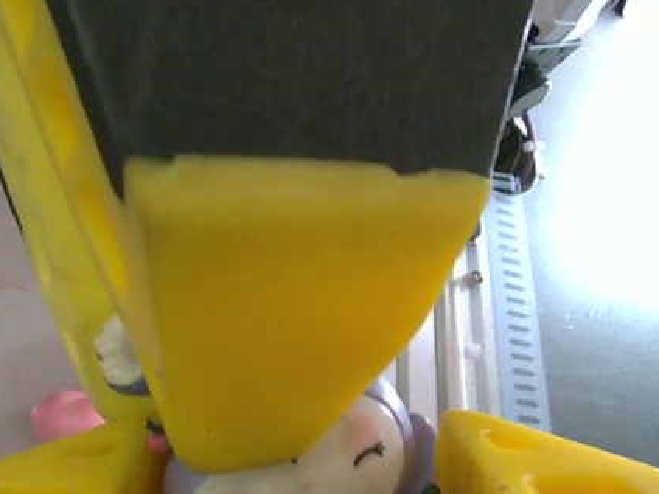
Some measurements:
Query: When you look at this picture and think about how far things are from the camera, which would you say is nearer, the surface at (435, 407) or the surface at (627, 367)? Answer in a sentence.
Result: That would be the surface at (435, 407).
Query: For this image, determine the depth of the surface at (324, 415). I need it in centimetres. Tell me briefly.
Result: Roughly 6.6cm.
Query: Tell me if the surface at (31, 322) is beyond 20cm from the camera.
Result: yes
